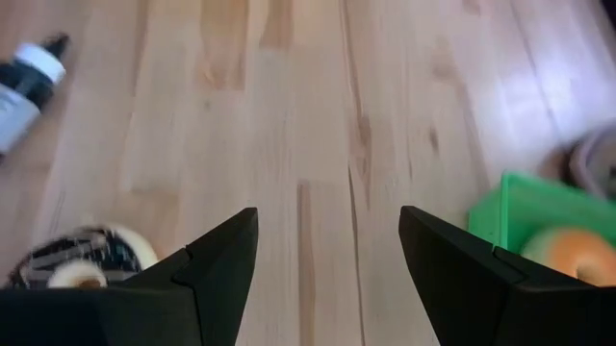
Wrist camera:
Tell me the up/down offset of the donut at (572,250) relative to the end effector's line of sight in the wrist image. Answer in mm.
83 mm down

Which way, and how far, should the hand shift sideways to be centered on the donut at (572,250), in mm?
189 mm right

Please tell me the depth of the green basket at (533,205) as seen from the camera. Answer in mm.
roughly 240 mm

Give the horizontal offset in the image from the fingertips to the green basket. Answer in mm.
165 mm right

